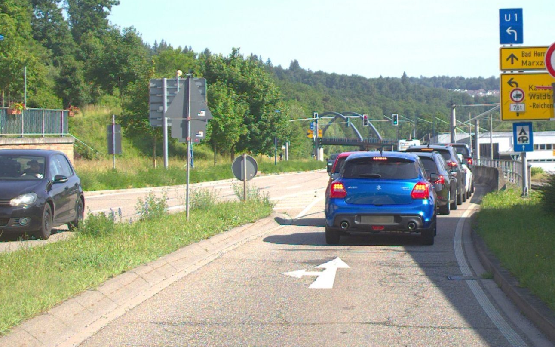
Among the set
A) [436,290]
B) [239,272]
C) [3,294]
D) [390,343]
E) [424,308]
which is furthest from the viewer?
[239,272]

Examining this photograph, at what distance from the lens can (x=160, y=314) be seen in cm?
1280

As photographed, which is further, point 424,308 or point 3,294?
point 424,308

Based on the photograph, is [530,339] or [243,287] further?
[243,287]

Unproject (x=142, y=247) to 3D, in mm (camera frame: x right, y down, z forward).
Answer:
(-1600, 875, 17443)

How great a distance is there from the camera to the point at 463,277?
17.3m

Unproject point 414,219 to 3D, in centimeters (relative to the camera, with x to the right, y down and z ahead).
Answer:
(211, 70, 2276)

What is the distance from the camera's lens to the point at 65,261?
1562cm

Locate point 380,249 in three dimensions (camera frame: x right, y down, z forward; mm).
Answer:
(1510, 1101, 21611)

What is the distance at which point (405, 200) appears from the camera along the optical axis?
22.8 m

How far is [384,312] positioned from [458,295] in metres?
1.85

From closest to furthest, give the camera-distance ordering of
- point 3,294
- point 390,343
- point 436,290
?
point 390,343
point 3,294
point 436,290

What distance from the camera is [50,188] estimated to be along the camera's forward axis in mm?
23929

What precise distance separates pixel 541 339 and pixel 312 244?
11228 millimetres

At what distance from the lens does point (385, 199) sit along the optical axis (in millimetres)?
22875

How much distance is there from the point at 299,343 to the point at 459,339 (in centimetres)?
131

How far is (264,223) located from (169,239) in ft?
21.9

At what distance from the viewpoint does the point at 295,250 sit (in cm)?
2107

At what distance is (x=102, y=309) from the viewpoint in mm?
12716

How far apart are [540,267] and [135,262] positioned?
436 cm

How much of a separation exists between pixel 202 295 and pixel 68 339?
351cm

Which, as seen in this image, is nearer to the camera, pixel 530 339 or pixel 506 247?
pixel 530 339

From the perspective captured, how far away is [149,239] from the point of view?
1919cm
